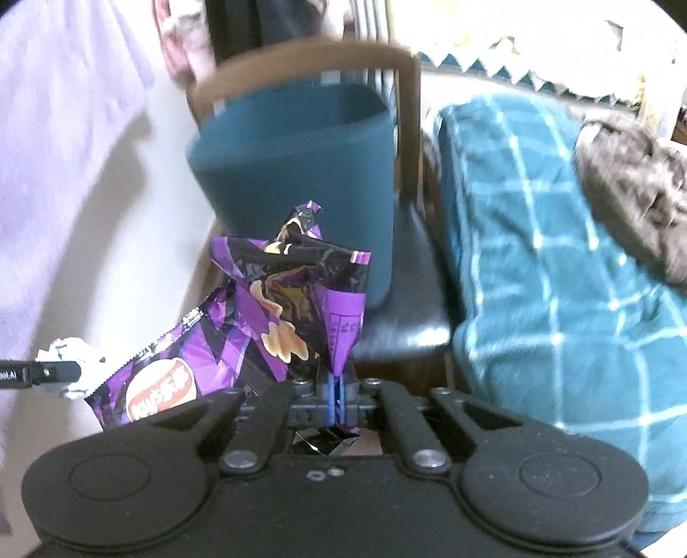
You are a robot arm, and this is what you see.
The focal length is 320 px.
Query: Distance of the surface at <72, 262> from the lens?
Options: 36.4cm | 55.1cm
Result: 55.1cm
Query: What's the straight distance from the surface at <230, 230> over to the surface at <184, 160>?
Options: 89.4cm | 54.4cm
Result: 89.4cm
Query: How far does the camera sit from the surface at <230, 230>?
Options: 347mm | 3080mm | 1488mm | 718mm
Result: 347mm
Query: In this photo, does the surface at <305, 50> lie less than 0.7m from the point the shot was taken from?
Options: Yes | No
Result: Yes
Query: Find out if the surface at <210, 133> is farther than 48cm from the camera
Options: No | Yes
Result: No
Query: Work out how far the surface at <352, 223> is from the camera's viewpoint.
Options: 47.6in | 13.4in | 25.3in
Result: 13.4in
